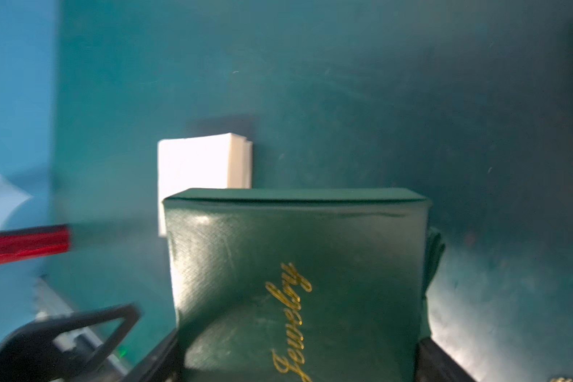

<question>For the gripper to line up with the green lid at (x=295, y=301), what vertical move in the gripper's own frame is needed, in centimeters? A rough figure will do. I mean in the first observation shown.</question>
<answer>up 3</answer>
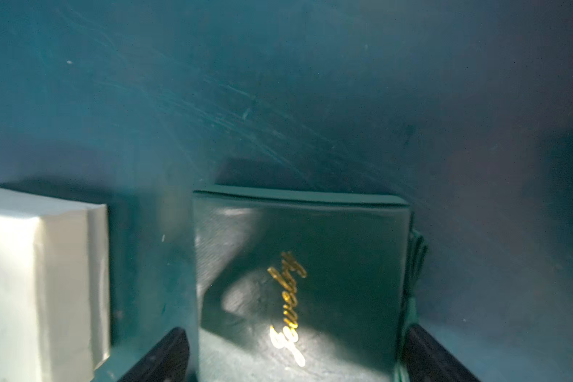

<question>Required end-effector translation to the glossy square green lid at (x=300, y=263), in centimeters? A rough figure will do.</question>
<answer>left 0, up 3, forward 1</answer>
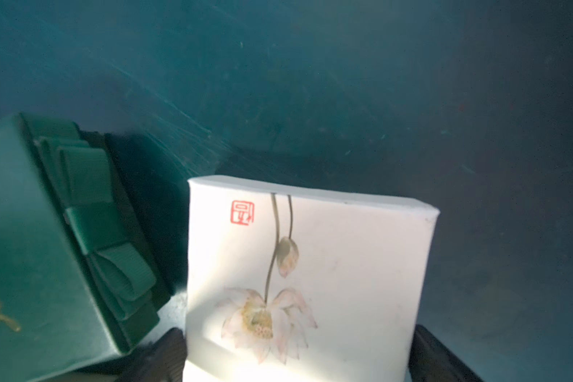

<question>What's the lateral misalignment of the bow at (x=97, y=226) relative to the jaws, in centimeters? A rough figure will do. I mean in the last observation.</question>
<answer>left 7</answer>
